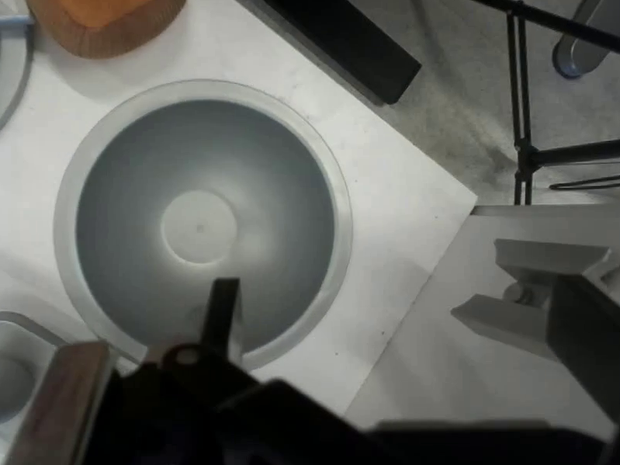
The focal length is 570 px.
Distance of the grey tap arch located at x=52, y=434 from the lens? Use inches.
3.6 inches.
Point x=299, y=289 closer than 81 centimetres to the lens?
Yep.
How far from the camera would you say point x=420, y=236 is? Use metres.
0.357 metres.
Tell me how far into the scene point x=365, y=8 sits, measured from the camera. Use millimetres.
820 millimetres.
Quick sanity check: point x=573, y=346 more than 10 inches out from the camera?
Nope.
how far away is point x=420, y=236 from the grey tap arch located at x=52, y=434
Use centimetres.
29.0 centimetres.
